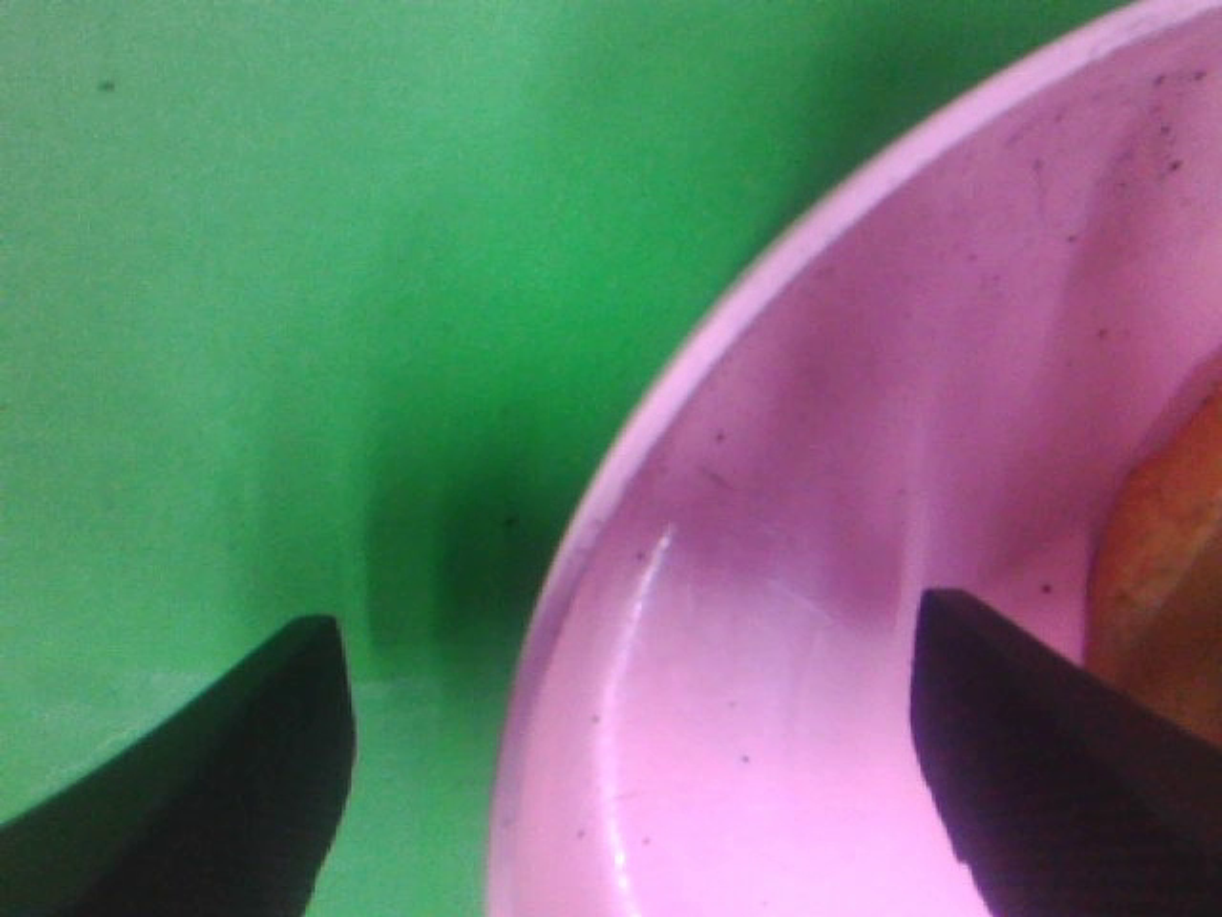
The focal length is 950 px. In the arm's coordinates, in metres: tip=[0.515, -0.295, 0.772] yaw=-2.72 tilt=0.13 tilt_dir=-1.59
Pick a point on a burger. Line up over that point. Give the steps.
Burger: pixel (1169, 574)
Going straight down, the gripper lands at: (609, 650)
Error right in the image: about 0.069 m
Error up in the image: about 0.013 m
Image right, in the arm's axes = (cos(yaw), sin(yaw)) = (cos(-2.72), sin(-2.72)) = (-0.912, -0.409)
Image up, in the arm's axes = (-sin(yaw), cos(yaw)) = (0.409, -0.912)
Move = error right * image right + error up * image up = 0.069 * (-0.912, -0.409) + 0.013 * (0.409, -0.912) = (-0.058, -0.040) m
New position = tip + move = (0.515, -0.295) + (-0.058, -0.040) = (0.457, -0.335) m
Length of the move = sqrt((-0.058)^2 + (-0.040)^2) = 0.070 m
Lined up before moving (within 0.02 m)? 0.070 >= 0.02, so no
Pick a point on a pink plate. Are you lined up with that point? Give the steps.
Pink plate: pixel (764, 631)
Going straight down, the gripper lands at: (609, 650)
Error right in the image: about 0.020 m
Error up in the image: about 0.002 m
Image right, in the arm's axes = (cos(yaw), sin(yaw)) = (cos(-2.72), sin(-2.72)) = (-0.912, -0.409)
Image up, in the arm's axes = (-sin(yaw), cos(yaw)) = (0.409, -0.912)
Move = error right * image right + error up * image up = 0.020 * (-0.912, -0.409) + 0.002 * (0.409, -0.912) = (-0.017, -0.010) m
New position = tip + move = (0.515, -0.295) + (-0.017, -0.010) = (0.498, -0.305) m
Length of the move = sqrt((-0.017)^2 + (-0.010)^2) = 0.01972 m
Lined up (within 0.02 m)? 0.01972 < 0.02, so yes
